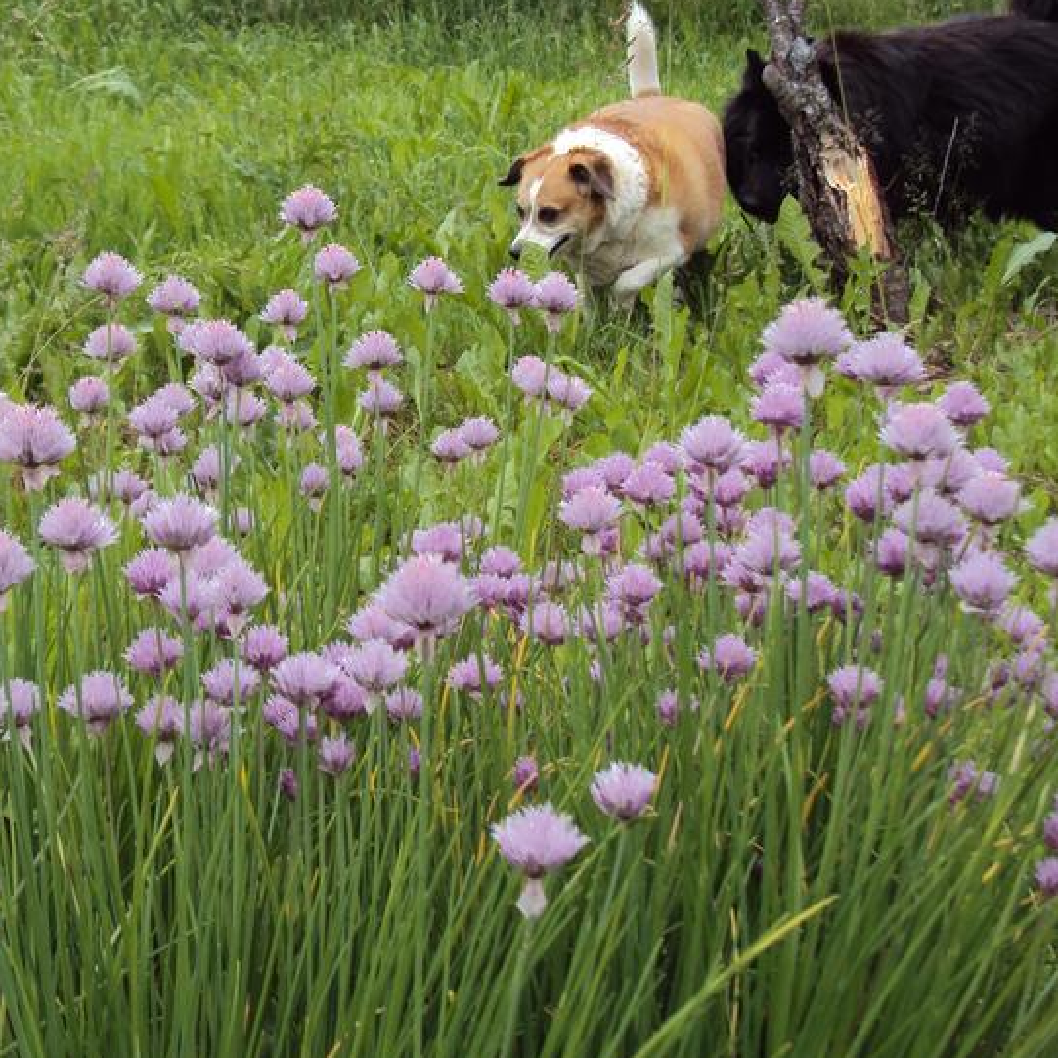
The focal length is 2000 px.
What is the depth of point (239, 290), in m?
3.816
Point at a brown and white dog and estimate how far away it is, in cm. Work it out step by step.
Position in the image: (626, 182)
Edge pixels: (577, 272), (656, 36)
Apparent span = √((656 - 577)² + (272 - 36)²) = 249 px
Actual span ≈ 50.8 cm
Distance from the camera = focal length × actual span / apparent span = 2000 × 50.8 / 249 = 408.0 cm
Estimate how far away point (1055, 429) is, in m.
3.365
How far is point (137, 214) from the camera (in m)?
4.219
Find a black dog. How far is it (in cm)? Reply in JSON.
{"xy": [970, 108], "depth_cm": 434.6}
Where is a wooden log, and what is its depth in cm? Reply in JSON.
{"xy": [828, 155], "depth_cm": 399.6}
